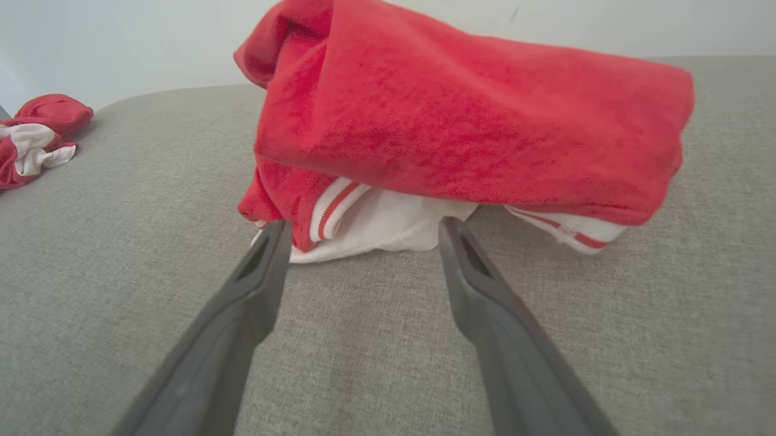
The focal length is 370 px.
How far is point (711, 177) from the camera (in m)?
0.158
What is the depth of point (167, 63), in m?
0.650
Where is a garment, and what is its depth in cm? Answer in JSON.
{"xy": [470, 115], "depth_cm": 10.5}
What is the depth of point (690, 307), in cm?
12.3
